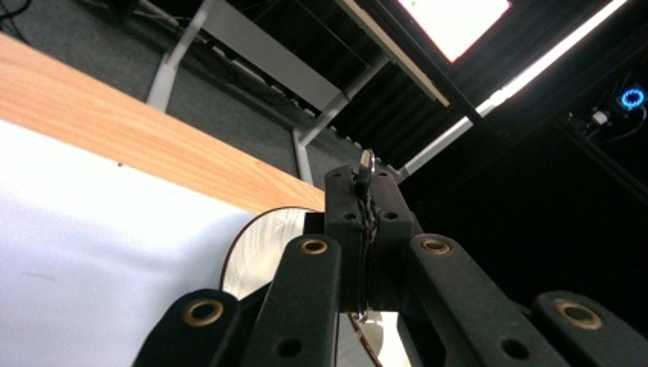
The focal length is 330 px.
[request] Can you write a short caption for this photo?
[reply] A black robot gripper reaches over a white tabletop in a dark room with bright ceiling lights.
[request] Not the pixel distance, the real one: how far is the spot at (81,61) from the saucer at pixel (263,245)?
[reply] 131.0 cm
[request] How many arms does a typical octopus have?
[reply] Eight
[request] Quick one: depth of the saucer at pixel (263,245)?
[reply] 20.6 cm
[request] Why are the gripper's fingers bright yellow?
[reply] They aren't yellow; the gripper's fingers are black.
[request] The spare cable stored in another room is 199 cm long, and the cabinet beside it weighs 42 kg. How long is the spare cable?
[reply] 199 cm
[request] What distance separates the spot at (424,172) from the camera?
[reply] 151.1 cm
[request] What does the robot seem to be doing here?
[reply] It seems to be holding a thin, shiny item in its gripper over a round dish on a table.
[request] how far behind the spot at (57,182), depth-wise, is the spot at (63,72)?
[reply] 6.9 cm
